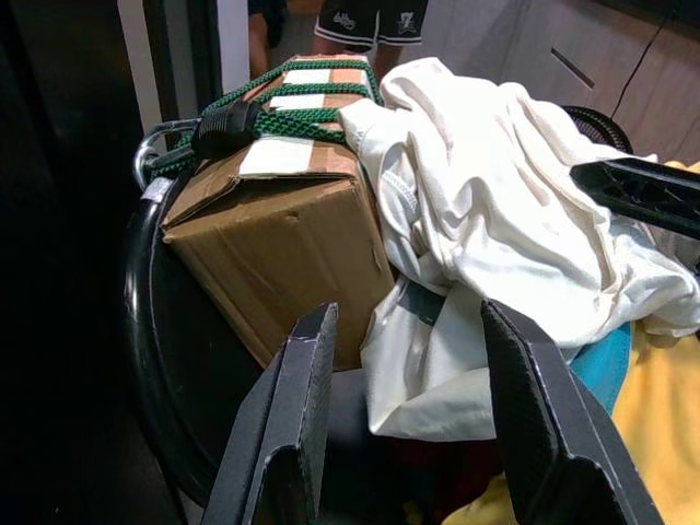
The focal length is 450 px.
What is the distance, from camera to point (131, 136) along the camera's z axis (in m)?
0.316

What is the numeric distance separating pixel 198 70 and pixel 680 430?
3.080ft

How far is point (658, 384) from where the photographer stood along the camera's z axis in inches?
8.19

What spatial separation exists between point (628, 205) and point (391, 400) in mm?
157

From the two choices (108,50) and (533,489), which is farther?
(108,50)

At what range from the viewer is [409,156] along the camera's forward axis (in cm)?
23.3

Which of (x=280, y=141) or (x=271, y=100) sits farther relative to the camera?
(x=271, y=100)

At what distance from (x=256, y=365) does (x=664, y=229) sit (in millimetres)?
251

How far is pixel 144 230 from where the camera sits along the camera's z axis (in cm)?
24.1

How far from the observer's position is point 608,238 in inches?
8.04

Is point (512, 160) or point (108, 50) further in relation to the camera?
point (108, 50)

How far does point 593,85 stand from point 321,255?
1.053 m

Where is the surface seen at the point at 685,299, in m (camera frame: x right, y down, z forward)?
(0.146, 0.017, 0.192)

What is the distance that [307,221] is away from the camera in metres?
0.222

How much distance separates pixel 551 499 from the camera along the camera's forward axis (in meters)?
0.069

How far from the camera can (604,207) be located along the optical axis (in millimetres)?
215

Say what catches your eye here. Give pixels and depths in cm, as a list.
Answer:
- cardboard box [275, 234]: 22.7 cm

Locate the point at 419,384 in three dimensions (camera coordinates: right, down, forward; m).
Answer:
(0.037, 0.069, 0.247)
